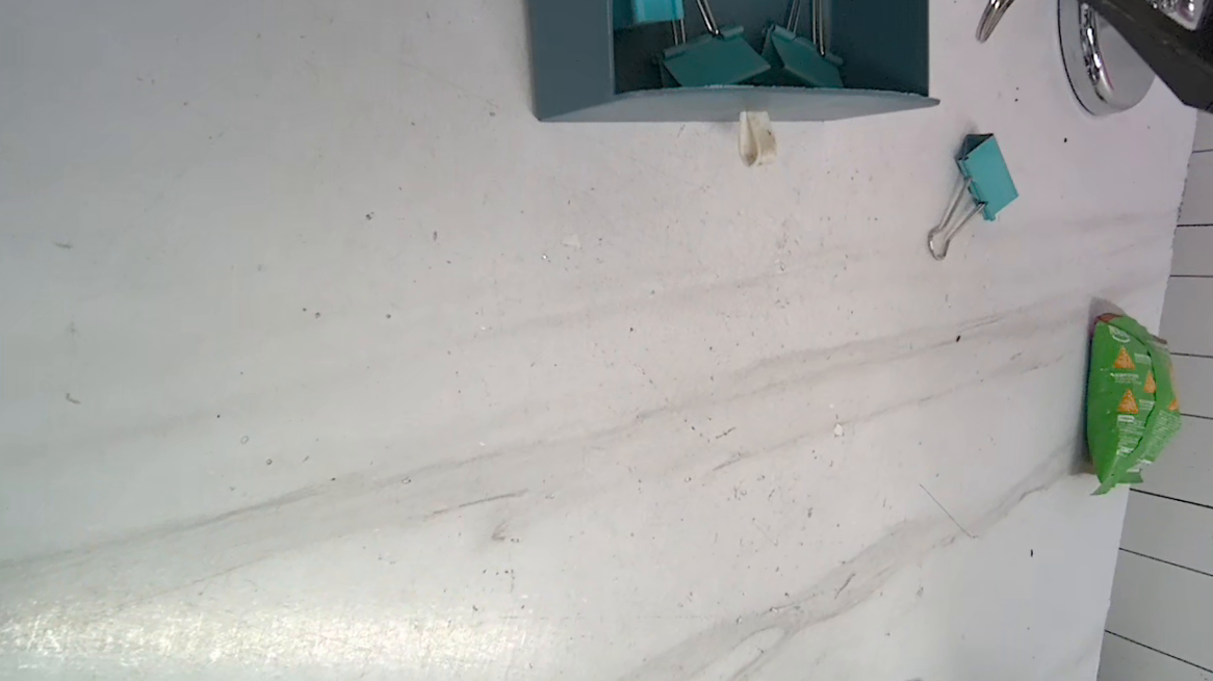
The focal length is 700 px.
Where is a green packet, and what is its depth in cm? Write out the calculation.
Location: (1134, 399)
Endpoints: (1133, 320), (1133, 482)
Span in pixels = 482 - 320 = 162 px
True span ≈ 13.4 cm
Distance from the camera = focal length * true span / span in pixels = 700 * 13.4 / 162 = 57.9 cm
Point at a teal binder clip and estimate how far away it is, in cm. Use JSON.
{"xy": [982, 165], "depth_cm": 46.5}
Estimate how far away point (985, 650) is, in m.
0.548
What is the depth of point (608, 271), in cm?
31.0
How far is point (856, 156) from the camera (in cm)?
40.5
